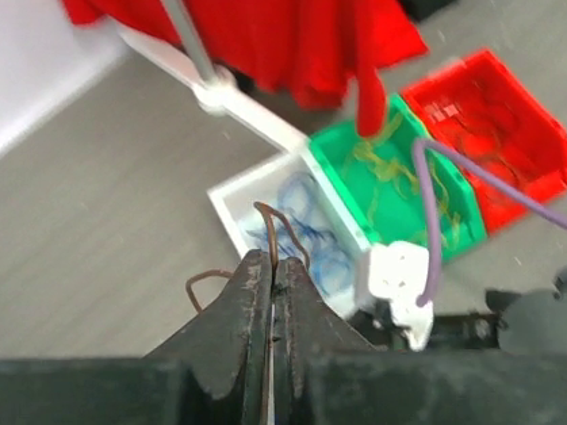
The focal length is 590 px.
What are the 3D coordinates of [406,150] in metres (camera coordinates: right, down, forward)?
(0.143, -0.072, 0.679)

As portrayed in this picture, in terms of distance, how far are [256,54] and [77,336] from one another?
1.251ft

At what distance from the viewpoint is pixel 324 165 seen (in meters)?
0.638

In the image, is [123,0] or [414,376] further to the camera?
[123,0]

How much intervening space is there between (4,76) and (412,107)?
51.2 cm

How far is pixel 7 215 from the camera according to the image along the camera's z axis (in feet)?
2.483

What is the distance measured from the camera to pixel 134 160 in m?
0.765

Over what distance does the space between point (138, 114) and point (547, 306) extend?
0.602 meters

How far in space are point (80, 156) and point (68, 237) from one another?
11.7 cm

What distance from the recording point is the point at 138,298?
687 millimetres

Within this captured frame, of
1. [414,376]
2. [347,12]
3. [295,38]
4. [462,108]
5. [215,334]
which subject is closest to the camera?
[414,376]

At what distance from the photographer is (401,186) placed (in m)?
0.694

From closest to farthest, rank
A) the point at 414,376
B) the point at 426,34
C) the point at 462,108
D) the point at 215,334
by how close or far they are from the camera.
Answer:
the point at 414,376
the point at 215,334
the point at 462,108
the point at 426,34

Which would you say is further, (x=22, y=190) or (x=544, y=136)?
(x=22, y=190)

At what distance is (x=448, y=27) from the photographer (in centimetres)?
78.4

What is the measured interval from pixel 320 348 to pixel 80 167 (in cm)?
74.6

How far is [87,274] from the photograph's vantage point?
27.88 inches

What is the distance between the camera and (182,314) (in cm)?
67.3

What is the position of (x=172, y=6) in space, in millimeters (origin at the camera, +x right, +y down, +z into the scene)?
(-117, -217, 604)

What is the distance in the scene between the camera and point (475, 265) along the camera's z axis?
0.650 metres

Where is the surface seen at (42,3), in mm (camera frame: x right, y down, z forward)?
(-298, -259, 708)

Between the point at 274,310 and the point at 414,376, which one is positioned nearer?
the point at 414,376

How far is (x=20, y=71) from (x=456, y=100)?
1.836ft
